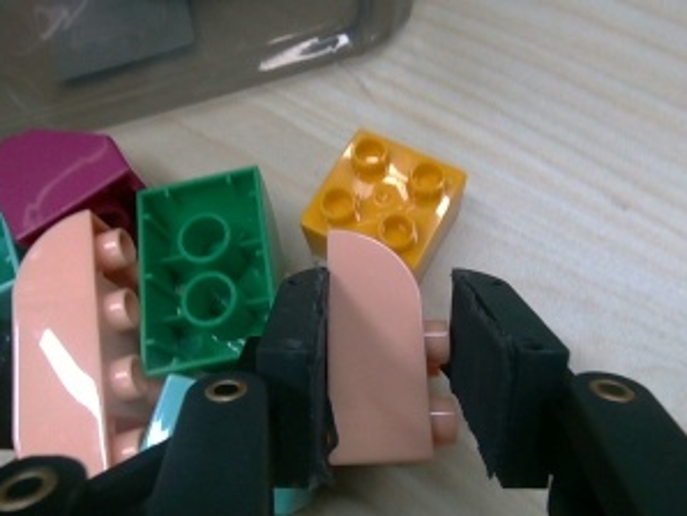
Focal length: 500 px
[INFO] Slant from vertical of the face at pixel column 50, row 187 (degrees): 89
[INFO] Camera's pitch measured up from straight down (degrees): 23
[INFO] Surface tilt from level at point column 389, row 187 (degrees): 8
